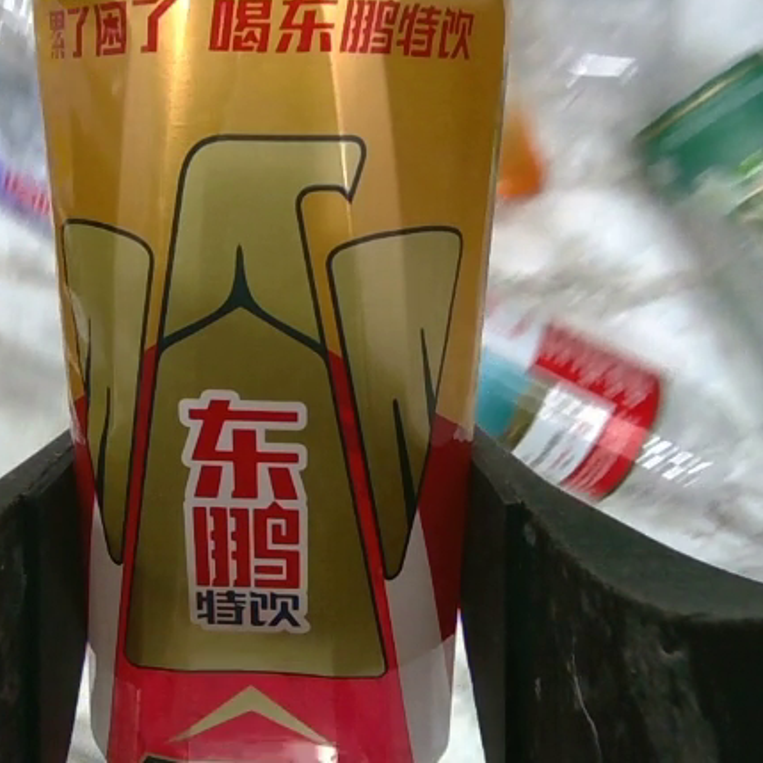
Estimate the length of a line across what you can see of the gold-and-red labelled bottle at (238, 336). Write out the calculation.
Physical span ≈ 5.7 cm
Edges: (66, 337), (477, 335)
Apparent span = sqrt((477 - 66)^2 + (337 - 335)^2) = 411 px
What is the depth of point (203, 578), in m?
0.10
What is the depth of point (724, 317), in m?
0.36
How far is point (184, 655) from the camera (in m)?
0.10
